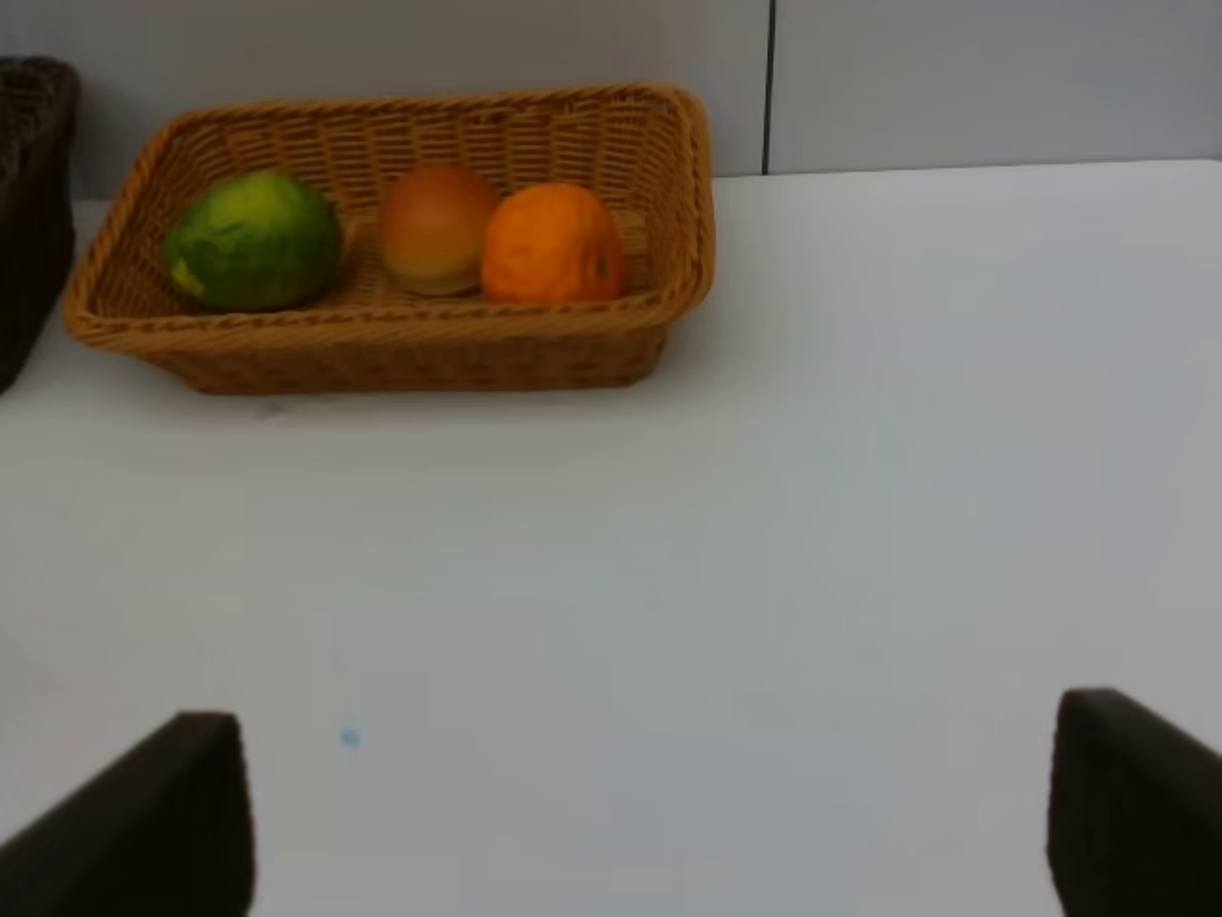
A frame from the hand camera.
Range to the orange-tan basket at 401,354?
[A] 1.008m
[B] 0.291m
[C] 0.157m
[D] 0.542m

D

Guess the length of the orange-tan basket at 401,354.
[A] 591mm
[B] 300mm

B

